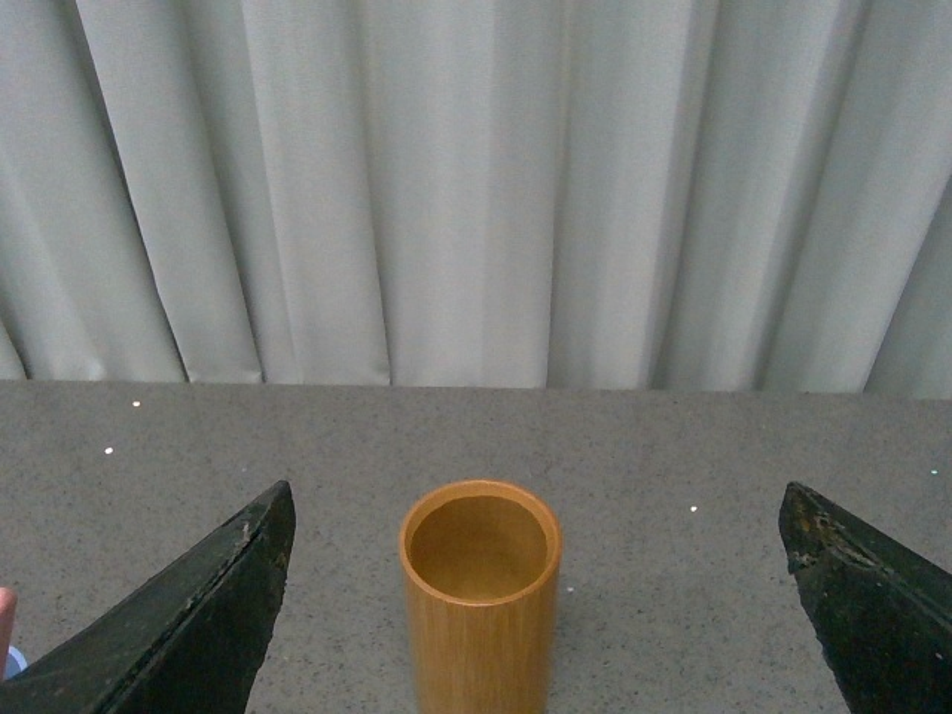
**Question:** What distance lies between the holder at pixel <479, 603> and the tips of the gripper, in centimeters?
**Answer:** 17.8 centimeters

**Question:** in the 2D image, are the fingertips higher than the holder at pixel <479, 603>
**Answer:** yes

